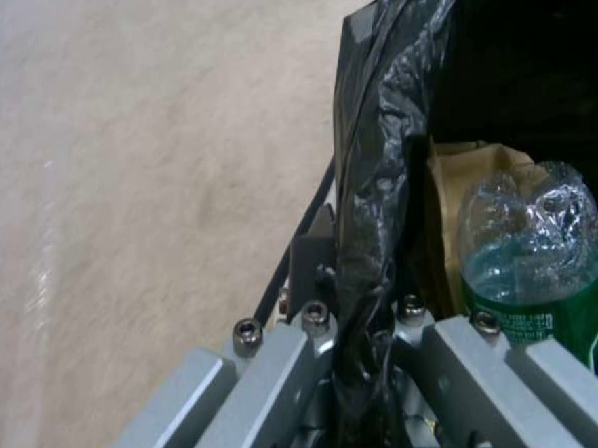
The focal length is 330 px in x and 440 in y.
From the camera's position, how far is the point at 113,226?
512mm

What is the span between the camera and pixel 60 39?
0.734 meters

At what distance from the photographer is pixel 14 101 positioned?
667 mm

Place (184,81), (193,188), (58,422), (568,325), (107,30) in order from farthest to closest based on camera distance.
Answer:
(107,30)
(184,81)
(193,188)
(58,422)
(568,325)

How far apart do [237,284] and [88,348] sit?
209 millimetres

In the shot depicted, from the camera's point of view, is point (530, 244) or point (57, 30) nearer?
point (530, 244)

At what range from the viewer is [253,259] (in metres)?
0.459

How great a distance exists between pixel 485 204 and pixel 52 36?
3.012 feet

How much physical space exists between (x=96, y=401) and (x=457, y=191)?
0.444m

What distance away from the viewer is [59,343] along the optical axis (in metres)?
0.444

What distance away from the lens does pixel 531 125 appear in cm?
21.1

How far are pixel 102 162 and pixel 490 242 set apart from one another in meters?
0.600

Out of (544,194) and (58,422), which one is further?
(58,422)

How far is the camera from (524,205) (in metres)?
0.164

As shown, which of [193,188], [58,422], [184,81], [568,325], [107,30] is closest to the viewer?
[568,325]

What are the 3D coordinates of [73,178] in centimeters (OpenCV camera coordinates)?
(-38.5, -5.8, 56.2)

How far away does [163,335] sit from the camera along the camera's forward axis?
43.0cm

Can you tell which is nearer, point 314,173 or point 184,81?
point 314,173

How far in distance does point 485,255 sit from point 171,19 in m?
0.749

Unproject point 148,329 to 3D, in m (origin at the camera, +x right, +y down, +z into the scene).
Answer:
(-0.200, 0.105, 0.436)

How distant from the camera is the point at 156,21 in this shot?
72.1 centimetres

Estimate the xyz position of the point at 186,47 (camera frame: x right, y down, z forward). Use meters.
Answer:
(-0.227, -0.268, 0.674)

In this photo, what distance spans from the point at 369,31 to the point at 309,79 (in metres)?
0.479
